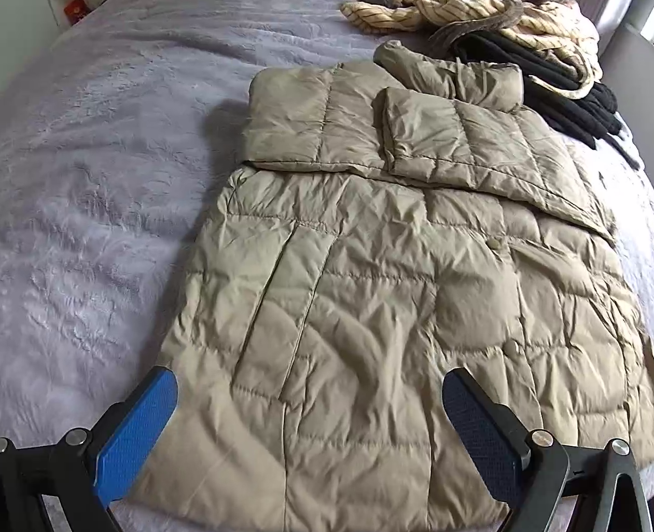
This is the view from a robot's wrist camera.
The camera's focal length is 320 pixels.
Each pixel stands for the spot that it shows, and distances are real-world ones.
d(the point at (191, 331), the point at (64, 285)) - 170 mm.
the point at (68, 96) distance from lens - 394 mm.
the point at (460, 351) depth from viewpoint - 228 mm.
the point at (301, 214) distance to camera - 291 mm.
camera depth of the point at (64, 285) - 245 mm.
the point at (525, 227) camera distance - 310 mm.
